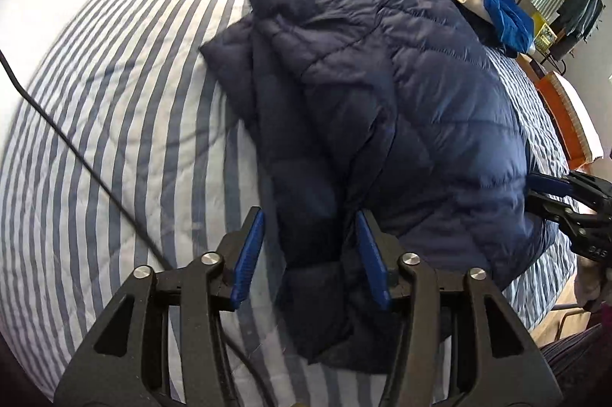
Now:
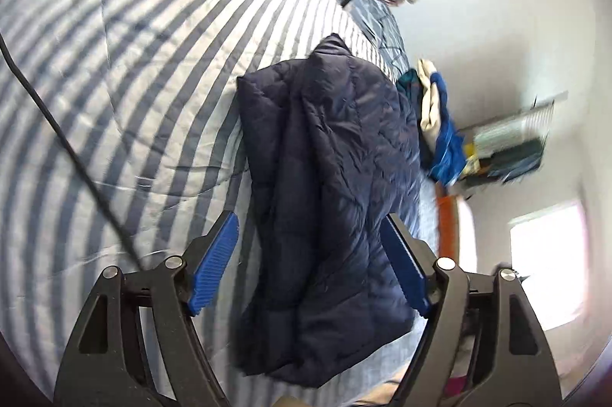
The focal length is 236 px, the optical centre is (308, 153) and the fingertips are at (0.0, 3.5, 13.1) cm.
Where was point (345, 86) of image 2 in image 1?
out of view
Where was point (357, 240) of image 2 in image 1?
[391, 135]
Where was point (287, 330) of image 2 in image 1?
[331, 290]
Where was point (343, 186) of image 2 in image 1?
[328, 72]
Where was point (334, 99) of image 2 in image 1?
[290, 2]
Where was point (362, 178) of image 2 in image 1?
[368, 56]
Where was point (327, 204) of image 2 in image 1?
[315, 105]
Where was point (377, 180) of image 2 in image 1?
[399, 52]
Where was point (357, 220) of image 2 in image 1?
[376, 108]
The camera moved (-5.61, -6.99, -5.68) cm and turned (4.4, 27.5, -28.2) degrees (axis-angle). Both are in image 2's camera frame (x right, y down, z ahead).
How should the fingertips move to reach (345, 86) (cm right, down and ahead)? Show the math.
Same point in image 1: out of view, so can't triangulate
Estimated depth ≈ 22.4 cm
Right of the camera ≈ 3.6 cm
Down from the camera ≈ -6.6 cm
From the fingertips = (right, down, depth) - fingertips = (3.6, -6.6, 22.4) - (0.0, 3.5, 13.1) = (3.6, -10.1, 9.3) cm
Between the fingers? no
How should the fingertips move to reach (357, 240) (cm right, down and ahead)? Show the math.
Same point in image 1: (391, 135)
Lens distortion: small
Corrected for the turn = (391, 135) rotated by (-4.4, -27.5, 28.2) degrees = (273, 166)
Disparity in x = 273 - 357 = -84 px
Pixels from centre = 273 - 308 = -35 px
Depth = (focal length * move right - pixels from centre * move ahead) / disparity = (236 * (-5.61) - (-35) * (-5.68)) / (-84) = (-1323.96 - 198.8) / (-84) = -1522.76 / (-84) = 18.1 cm
Right of the camera ≈ 4.0 cm
Down from the camera ≈ 7.1 cm
From the fingertips = (right, down, depth) - fingertips = (4.0, 7.1, 18.1) - (0.0, 3.5, 13.1) = (4.0, 3.6, 5.0) cm
Between the fingers? no
